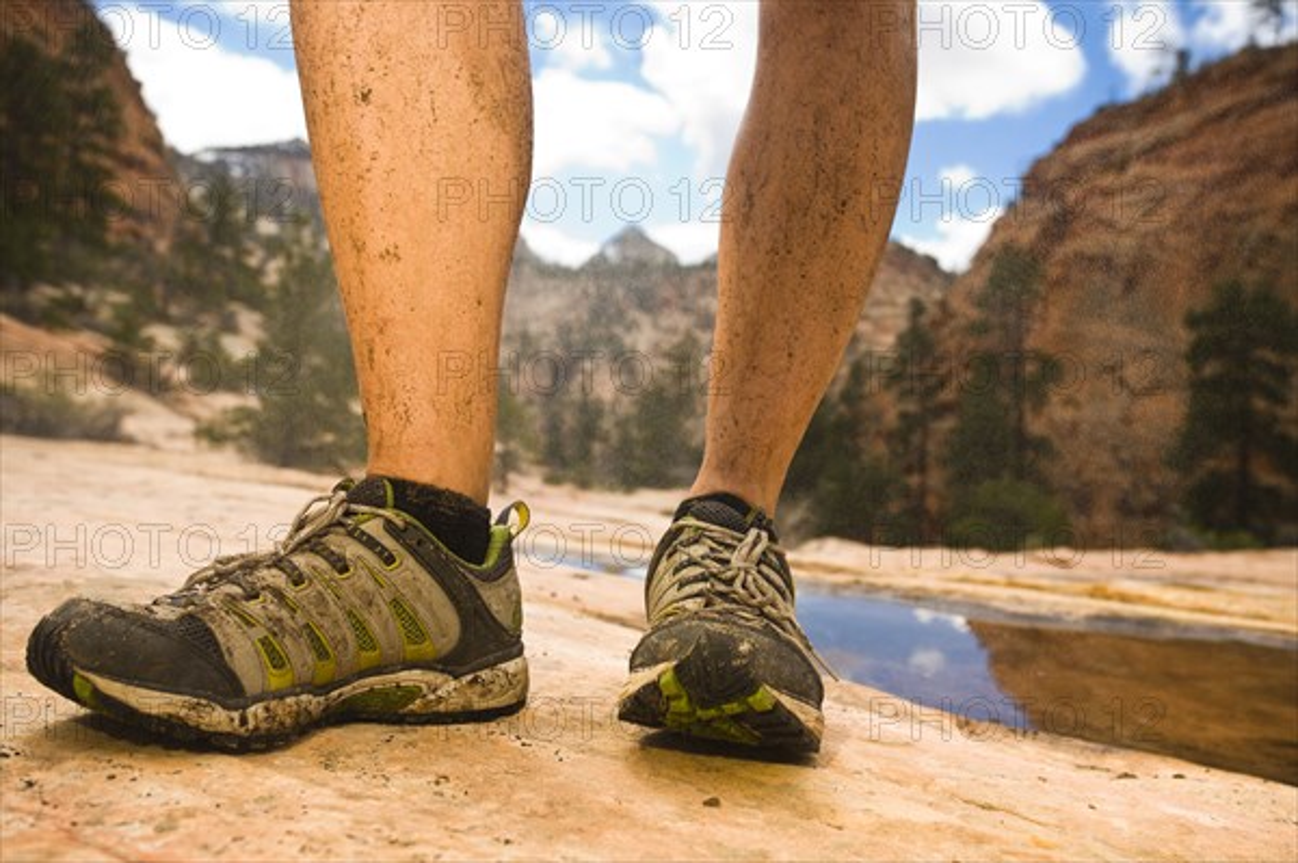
Query: Judging by the image, how wide do you think the hiking shoe @ x=303, y=634 is? A rough figure will do.
Result: 0.11 m
Query: closer one? the hiking shoe @ x=303, y=634 / the shoe tongue @ x=727, y=513
Result: the hiking shoe
Query: Measure longest side of the hiking shoe @ x=303, y=634. A rough figure will do.
Result: 0.26 m
Query: What does the shoe sole @ x=288, y=708 measure lengthwise? A rough figure will do.
Result: 0.24 m
